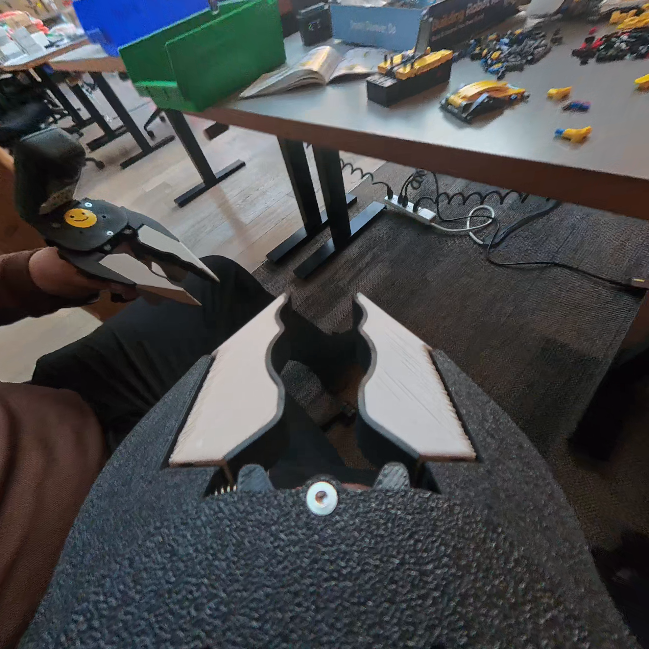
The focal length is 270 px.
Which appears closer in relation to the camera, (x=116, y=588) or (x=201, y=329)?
(x=116, y=588)

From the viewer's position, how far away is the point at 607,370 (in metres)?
0.752

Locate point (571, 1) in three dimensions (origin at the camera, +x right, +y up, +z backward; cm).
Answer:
(36.8, 48.2, -40.7)

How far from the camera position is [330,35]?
662 mm

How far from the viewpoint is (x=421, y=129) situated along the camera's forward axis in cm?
32.8

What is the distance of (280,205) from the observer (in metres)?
1.561

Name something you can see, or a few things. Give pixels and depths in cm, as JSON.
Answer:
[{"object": "green box", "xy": [210, 56], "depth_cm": 51.0}, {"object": "white power strip", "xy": [411, 209], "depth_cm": 123.8}, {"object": "yellow smiley sticker", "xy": [80, 217], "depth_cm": 28.3}, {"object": "yellow toy car", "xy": [484, 96], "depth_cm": 30.3}, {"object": "black-and-yellow brick model", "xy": [409, 75], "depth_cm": 36.0}, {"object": "worktop", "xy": [404, 129], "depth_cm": 33.7}]

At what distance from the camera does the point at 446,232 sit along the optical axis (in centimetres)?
116.7

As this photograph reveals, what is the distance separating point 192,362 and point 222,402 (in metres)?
0.369

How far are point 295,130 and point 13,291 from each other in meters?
0.437

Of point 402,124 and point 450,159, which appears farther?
point 402,124

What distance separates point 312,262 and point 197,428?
45.96 inches

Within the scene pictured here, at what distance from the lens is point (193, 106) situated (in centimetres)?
53.9

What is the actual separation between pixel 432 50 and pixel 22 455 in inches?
29.74

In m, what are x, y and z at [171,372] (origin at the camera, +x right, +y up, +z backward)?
(-0.221, -0.069, -0.393)

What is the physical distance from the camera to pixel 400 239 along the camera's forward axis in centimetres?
120.2

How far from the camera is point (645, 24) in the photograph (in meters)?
0.350

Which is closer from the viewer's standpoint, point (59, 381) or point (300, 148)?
point (59, 381)
